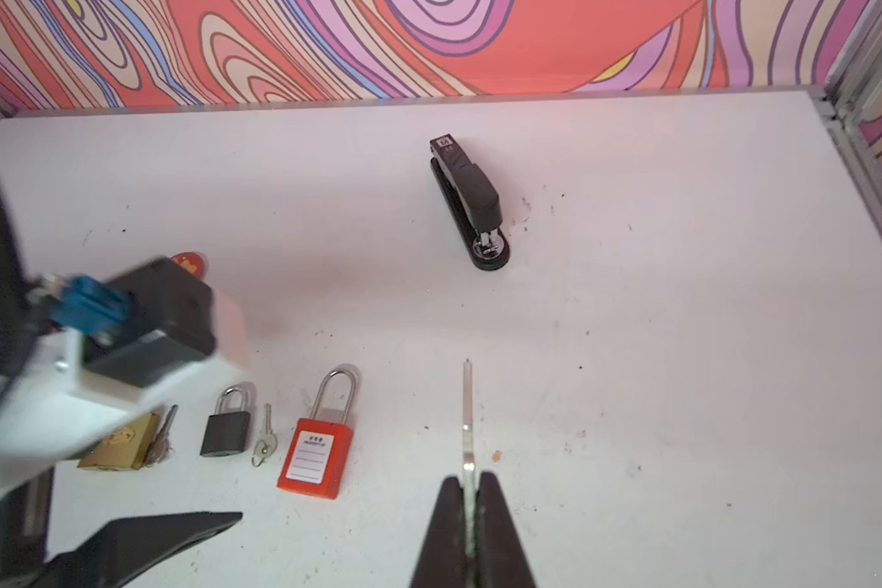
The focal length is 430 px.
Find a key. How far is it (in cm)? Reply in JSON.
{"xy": [266, 443], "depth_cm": 34.1}
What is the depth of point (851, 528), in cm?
26.7
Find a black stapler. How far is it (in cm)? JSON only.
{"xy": [473, 201], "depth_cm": 36.3}
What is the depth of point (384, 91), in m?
0.594
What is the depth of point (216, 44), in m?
0.575
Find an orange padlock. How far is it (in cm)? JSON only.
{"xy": [318, 452], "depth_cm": 31.5}
